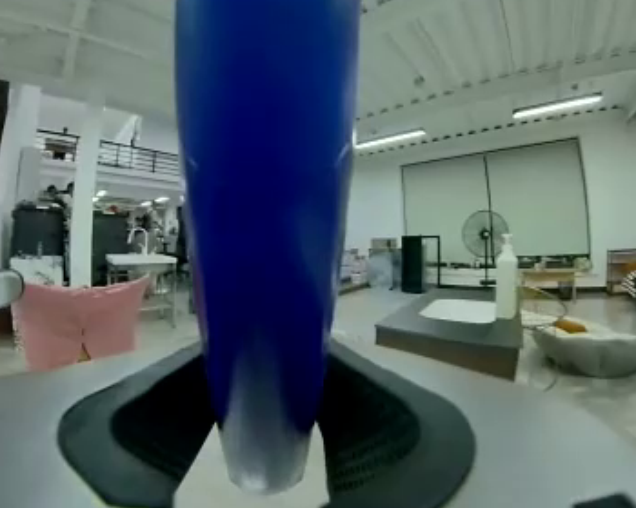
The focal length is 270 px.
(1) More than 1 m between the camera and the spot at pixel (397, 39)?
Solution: yes
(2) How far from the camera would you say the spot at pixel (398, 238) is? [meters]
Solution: 5.64
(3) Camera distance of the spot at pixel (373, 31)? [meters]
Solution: 1.76
